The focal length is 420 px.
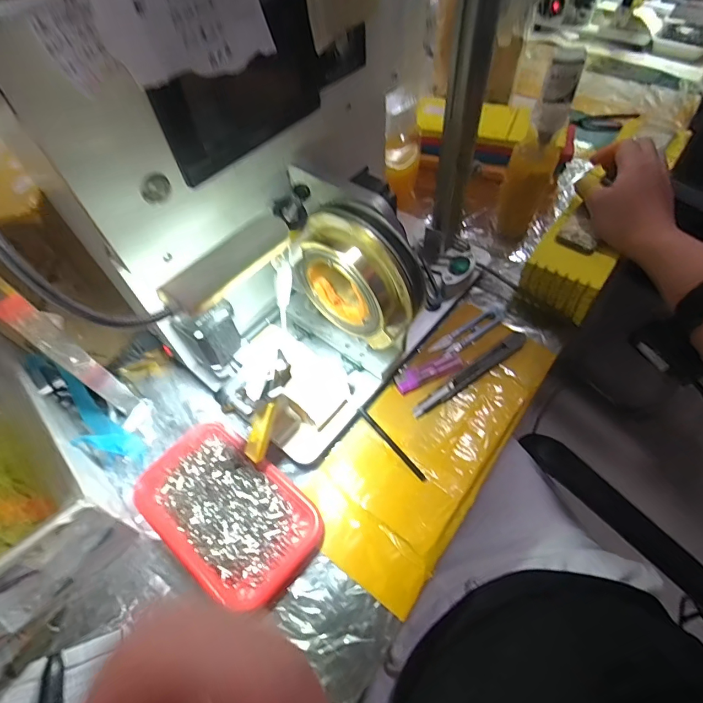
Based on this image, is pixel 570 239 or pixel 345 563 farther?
pixel 570 239

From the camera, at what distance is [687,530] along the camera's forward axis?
3.609ft

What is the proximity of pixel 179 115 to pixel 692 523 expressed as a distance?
4.621ft

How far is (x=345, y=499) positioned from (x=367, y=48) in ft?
1.333

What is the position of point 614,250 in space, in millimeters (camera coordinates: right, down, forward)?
(297, -114, 479)

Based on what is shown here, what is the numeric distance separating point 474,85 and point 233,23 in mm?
226

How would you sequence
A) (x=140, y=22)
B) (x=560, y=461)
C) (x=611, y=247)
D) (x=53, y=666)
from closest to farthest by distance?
(x=140, y=22)
(x=53, y=666)
(x=611, y=247)
(x=560, y=461)

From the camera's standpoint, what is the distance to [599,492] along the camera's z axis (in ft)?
1.805

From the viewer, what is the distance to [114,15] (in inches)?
8.45

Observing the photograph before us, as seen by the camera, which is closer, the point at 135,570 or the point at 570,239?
the point at 135,570

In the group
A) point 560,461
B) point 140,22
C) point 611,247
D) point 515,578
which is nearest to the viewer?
point 140,22

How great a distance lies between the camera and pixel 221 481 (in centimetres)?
40.5

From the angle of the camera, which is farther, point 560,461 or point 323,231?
point 560,461

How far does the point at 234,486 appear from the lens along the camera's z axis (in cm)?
40.1

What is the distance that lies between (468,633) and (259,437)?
0.846ft

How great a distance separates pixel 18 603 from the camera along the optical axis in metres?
0.299

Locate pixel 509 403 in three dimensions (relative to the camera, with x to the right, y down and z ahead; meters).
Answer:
(0.168, 0.055, 0.452)

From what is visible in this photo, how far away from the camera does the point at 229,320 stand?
40.7 cm

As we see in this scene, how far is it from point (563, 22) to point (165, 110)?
109.5 cm

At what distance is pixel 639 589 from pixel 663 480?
87.1cm

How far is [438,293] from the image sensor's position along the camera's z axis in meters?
0.508

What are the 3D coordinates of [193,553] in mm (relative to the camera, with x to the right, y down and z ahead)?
(-138, 176, 370)

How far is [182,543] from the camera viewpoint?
1.230 ft
